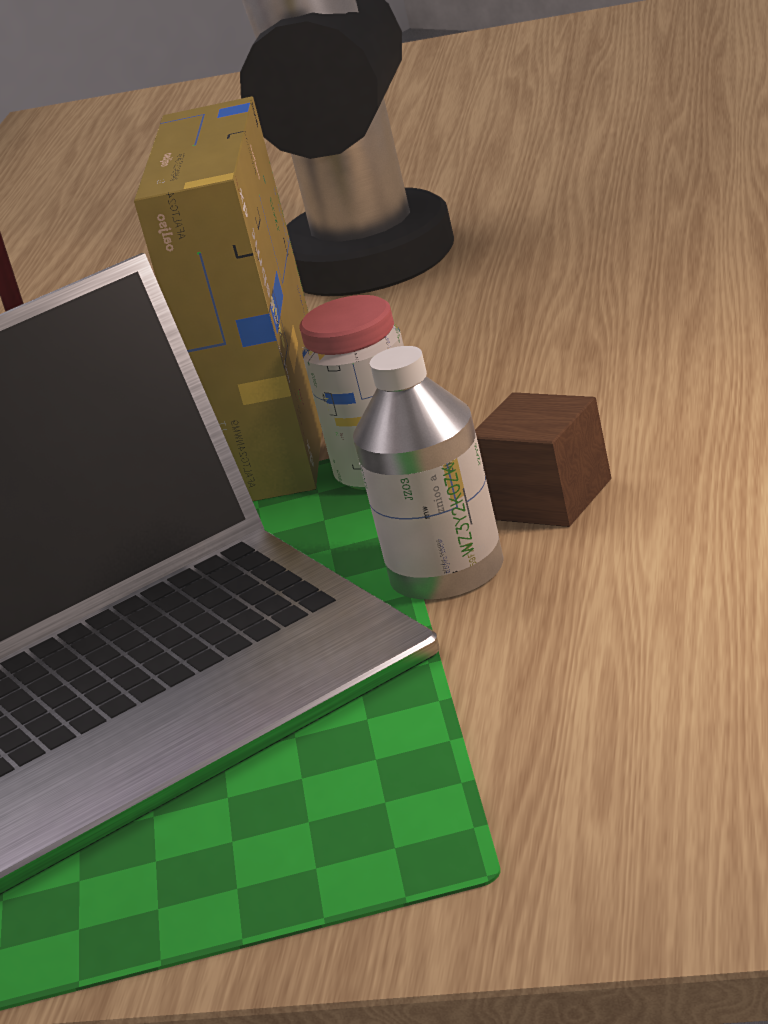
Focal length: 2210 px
From this vantage point, how far off is the bottle at (425, 482)?
A. 7.5ft
B. 4.0ft
C. 13.9ft
-> B
Which sits closer to the camera, the spot at (265, 742) or the spot at (499, 368), in this frame?
A. the spot at (265, 742)
B. the spot at (499, 368)
-> A
Check whether the distance from the camera to the cube at (543, 457) exceeds 7ft.
A. Yes
B. No
-> B
distance camera the box at (234, 288)
A. 7.0ft
B. 1.8ft
C. 4.5ft
D. 2.8ft
-> C
